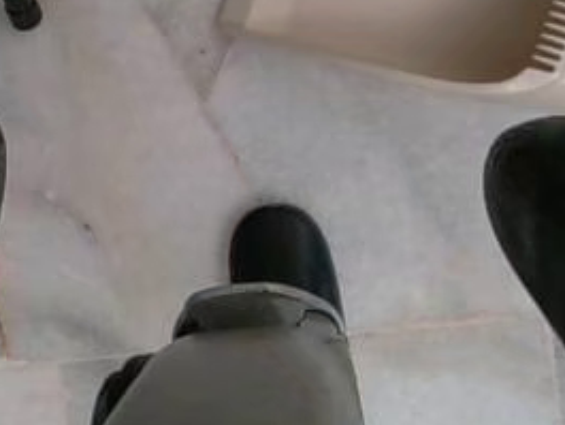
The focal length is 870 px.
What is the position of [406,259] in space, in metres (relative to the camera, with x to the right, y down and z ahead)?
(0.084, 0.032, 0.641)

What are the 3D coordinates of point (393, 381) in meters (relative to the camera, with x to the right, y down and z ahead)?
(0.075, 0.117, 0.650)

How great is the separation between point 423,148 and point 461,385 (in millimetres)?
167

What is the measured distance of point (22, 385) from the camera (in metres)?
0.647

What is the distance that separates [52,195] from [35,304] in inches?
3.28

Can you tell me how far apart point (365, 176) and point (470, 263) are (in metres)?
0.093

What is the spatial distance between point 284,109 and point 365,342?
0.174 metres

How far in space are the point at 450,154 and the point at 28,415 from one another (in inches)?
14.35

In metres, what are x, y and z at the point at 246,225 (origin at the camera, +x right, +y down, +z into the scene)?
(-0.027, 0.009, 0.631)

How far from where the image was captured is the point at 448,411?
2.139 ft

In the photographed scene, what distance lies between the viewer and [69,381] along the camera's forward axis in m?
0.647

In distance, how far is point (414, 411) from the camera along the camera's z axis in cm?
65.2

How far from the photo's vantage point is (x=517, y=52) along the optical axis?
1.856 feet

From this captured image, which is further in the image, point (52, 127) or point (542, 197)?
point (52, 127)

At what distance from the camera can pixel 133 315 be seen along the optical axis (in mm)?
643

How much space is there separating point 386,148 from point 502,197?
0.529 metres

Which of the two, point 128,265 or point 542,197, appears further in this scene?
point 128,265

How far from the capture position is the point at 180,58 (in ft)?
2.048

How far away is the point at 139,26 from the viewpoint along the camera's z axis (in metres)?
0.622

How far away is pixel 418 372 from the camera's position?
649mm

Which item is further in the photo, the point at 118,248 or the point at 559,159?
the point at 118,248
